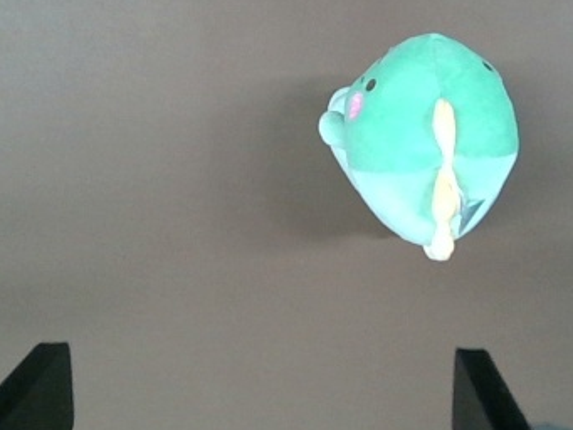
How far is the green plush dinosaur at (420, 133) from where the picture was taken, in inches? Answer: 14.3
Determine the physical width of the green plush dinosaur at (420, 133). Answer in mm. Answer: 108
